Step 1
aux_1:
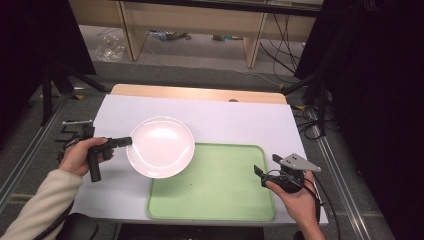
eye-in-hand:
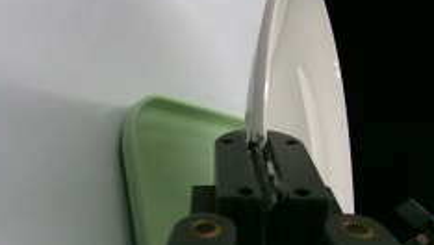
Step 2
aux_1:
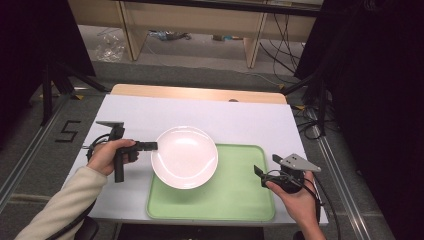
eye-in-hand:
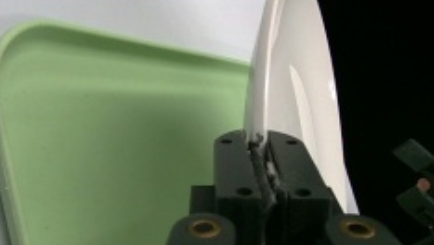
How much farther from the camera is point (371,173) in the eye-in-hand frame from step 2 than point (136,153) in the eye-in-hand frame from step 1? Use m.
1.036 metres

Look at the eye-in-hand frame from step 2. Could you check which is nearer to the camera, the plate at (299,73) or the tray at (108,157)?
the tray

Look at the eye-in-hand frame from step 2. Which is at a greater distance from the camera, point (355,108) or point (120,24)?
point (355,108)

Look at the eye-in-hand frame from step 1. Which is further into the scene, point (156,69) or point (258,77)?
point (156,69)

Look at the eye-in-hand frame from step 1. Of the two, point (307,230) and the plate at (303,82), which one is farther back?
the plate at (303,82)

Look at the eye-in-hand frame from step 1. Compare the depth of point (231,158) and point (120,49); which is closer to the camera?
point (231,158)

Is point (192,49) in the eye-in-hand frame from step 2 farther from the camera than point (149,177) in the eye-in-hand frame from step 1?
yes

